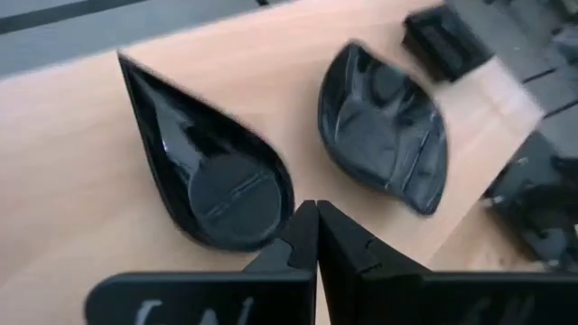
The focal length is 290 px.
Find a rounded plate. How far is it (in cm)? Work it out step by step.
Pixel: (384, 126)
Endpoints: (321, 89), (446, 167)
Apparent size = √((446 − 321)² + (167 − 89)²) = 147 px
Real size ≈ 8.4 cm
Depth = focal length × real size ÷ apparent size = 290 × 8.4 ÷ 147 = 16.6 cm
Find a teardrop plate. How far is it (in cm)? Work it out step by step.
Pixel: (203, 171)
Endpoints: (162, 198), (220, 112)
Apparent size = √((220 − 162)² + (198 − 112)²) = 104 px
Real size ≈ 4.5 cm
Depth = focal length × real size ÷ apparent size = 290 × 4.5 ÷ 104 = 12.5 cm
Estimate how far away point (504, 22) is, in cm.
239.1
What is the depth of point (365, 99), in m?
0.168
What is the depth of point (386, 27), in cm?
23.9
